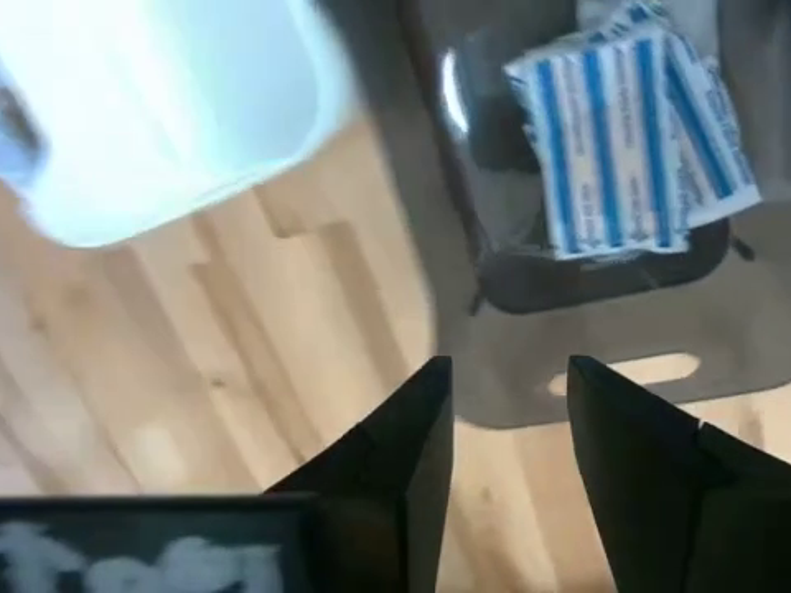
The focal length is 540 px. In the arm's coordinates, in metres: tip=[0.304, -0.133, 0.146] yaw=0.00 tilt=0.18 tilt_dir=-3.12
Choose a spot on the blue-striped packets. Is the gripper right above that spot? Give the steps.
Blue-striped packets: pixel (627, 135)
Where the gripper would land: (553, 228)
Offset right in the image ≈ 0.027 m
Offset up in the image ≈ 0.040 m
Image right, in the arm's axes = (cos(yaw), sin(yaw)) = (cos(0.00), sin(0.00)) = (1.000, 0.000)
Image up, in the arm's axes = (-sin(yaw), cos(yaw)) = (0.000, 1.000)
Move = offset right × image right + offset up × image up = 0.027 × (1.000, 0.000) + 0.040 × (0.000, 1.000) = (0.027, 0.040) m
New position = tip + move = (0.304, -0.133) + (0.027, 0.040) = (0.331, -0.093) m
Distance to move = √(0.027² + 0.040²) = 0.048 m
Lined up (within 0.02 m)? 0.048 ≥ 0.02, so no
